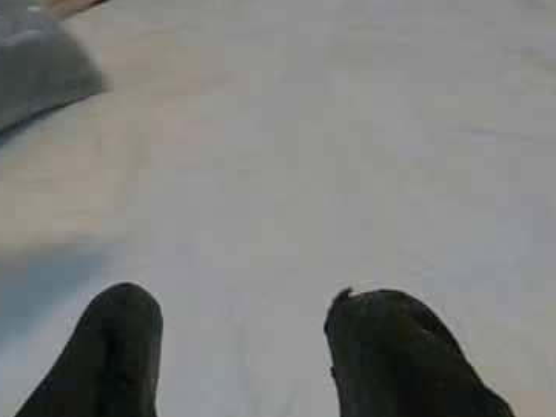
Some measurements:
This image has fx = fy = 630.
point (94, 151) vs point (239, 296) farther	point (94, 151)
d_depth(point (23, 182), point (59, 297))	0.090 m
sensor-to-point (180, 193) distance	0.398 m
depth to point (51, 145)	0.452 m
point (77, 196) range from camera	0.400 m
